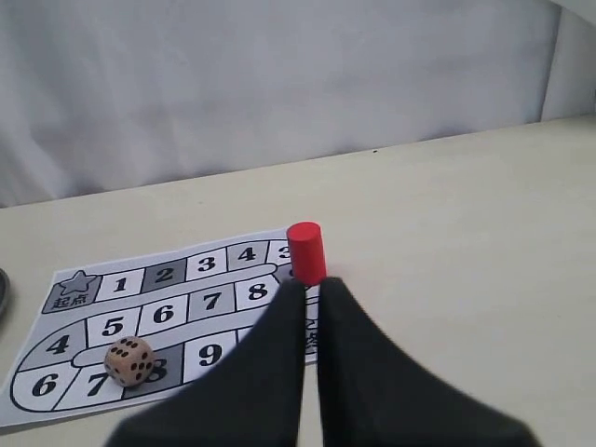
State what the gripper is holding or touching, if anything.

The gripper doesn't appear to be holding anything.

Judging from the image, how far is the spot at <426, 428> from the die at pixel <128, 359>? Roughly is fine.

It comes to 354 mm.

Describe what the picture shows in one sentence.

A numbered game board lies on a pale table with a red cylinder and a brown dotted die on it, while a dark, blurry gripper shape reaches in from the bottom.

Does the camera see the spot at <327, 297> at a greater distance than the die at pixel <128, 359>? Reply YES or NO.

NO

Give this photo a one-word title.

Boardgame

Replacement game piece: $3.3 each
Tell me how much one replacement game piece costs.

$3.3 each

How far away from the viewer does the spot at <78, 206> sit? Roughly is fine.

Roughly 701 mm.

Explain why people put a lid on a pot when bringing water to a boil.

A lid traps heat and steam, so the water boils faster.

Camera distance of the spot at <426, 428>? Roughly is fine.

The depth is 54 mm.

